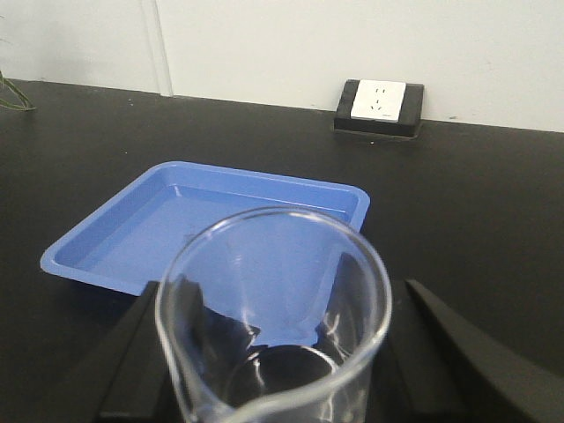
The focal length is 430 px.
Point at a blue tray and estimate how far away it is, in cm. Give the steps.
Position in the image: (124, 246)
Edge pixels: (40, 261), (314, 180)
Span in the image = √((314 − 40)² + (261 − 180)²) = 286 px
True span ≈ 34.1 cm
Depth = focal length × true span / span in the image = 430 × 34.1 / 286 = 51.3 cm
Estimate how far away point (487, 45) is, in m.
0.734
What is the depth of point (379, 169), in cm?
67.5
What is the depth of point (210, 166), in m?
0.641
